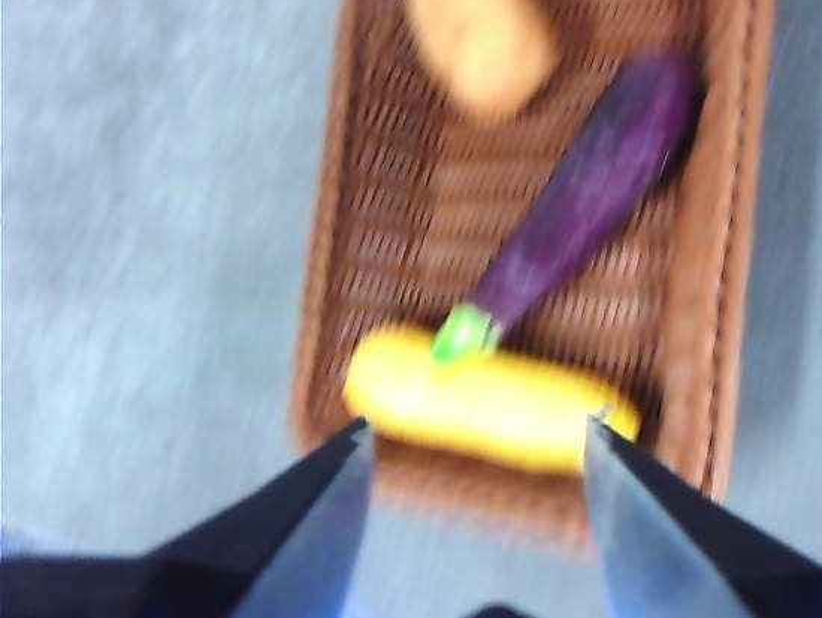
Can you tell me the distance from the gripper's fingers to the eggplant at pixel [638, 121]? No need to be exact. about 0.18 meters
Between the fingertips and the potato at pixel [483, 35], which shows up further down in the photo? the fingertips
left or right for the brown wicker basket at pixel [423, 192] left
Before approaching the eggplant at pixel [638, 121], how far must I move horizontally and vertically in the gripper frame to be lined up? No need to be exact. right 0.06 meters, up 0.04 meters
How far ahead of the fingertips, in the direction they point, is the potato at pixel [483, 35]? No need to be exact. about 0.19 meters
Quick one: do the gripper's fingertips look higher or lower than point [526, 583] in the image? higher
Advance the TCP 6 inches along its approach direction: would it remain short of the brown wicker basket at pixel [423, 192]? yes
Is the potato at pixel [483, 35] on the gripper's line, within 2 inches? no
